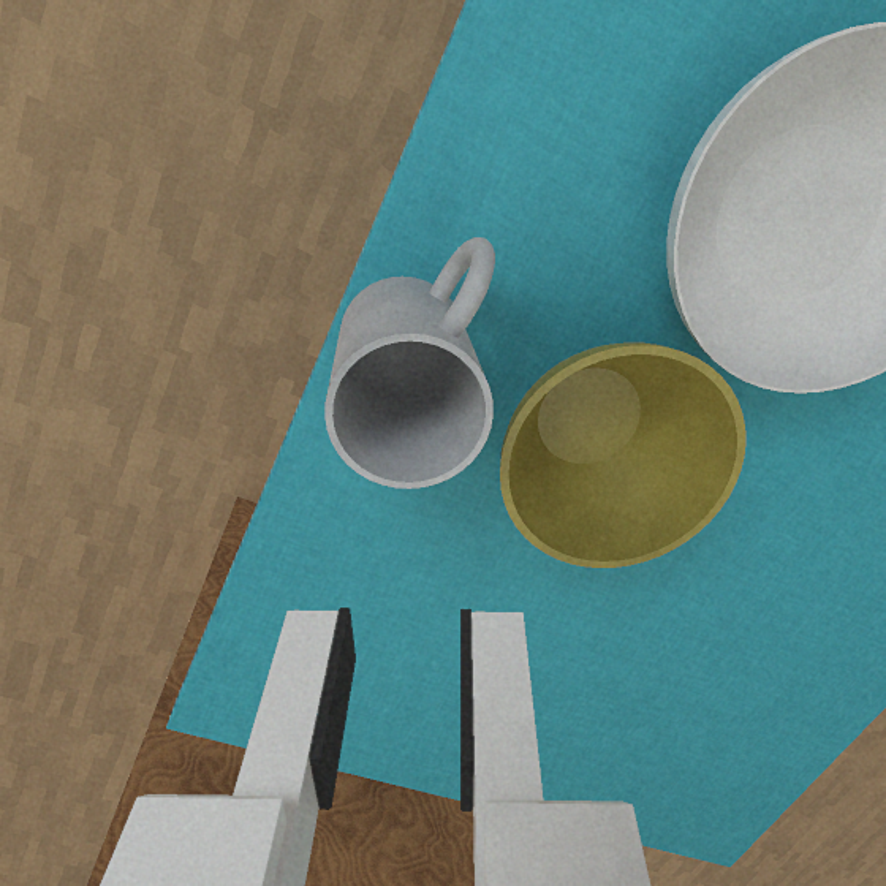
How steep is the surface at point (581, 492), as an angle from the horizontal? 60 deg
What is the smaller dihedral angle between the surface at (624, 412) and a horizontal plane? 0 deg
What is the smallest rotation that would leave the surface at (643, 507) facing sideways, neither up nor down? 25 deg
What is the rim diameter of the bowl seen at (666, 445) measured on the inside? 4.5 inches
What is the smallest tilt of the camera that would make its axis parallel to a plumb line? 26 deg
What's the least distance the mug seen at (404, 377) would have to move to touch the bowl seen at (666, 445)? 0.8 inches
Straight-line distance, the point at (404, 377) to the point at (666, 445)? 6.0 inches
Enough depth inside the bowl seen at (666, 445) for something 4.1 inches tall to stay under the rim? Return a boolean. False
